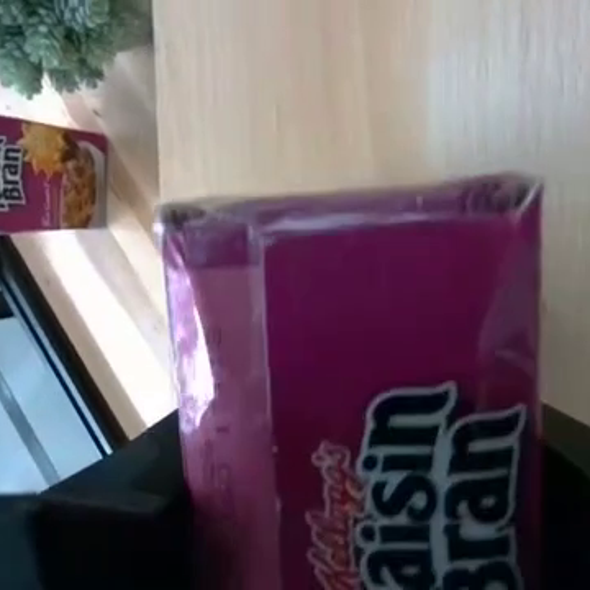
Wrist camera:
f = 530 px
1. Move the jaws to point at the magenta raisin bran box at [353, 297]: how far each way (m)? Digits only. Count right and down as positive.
(-0.006, -0.035)
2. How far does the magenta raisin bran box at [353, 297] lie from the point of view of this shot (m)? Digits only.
0.059
